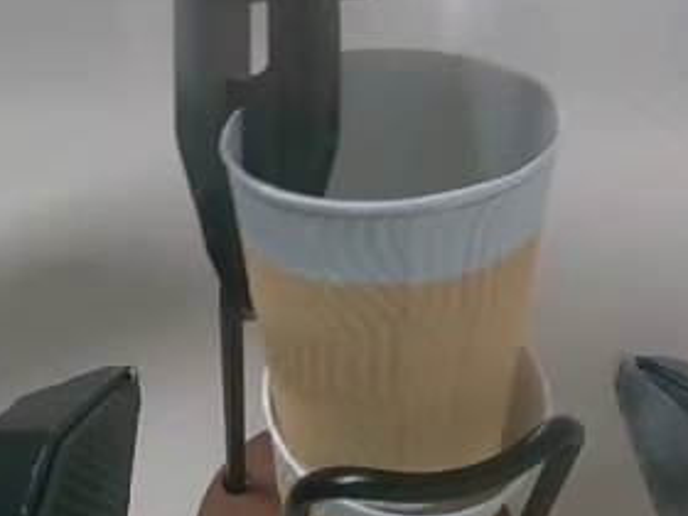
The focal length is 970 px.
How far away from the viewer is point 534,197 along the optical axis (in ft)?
0.611

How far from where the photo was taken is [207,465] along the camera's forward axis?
32.5 centimetres

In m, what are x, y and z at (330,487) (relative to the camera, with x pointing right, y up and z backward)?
(-0.003, -0.047, -0.197)

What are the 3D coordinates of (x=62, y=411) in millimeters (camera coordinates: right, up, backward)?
(-24, -13, -82)

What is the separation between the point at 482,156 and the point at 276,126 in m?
0.052

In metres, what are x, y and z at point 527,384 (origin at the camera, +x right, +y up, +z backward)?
(0.044, -0.031, -0.237)

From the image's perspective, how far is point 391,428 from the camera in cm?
21.4

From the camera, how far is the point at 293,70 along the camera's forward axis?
195 millimetres

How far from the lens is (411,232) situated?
176 millimetres

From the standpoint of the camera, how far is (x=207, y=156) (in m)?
0.209

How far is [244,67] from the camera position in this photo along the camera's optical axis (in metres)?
0.204

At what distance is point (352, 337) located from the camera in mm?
196

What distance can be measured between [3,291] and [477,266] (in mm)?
243

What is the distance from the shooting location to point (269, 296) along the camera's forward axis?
0.200m
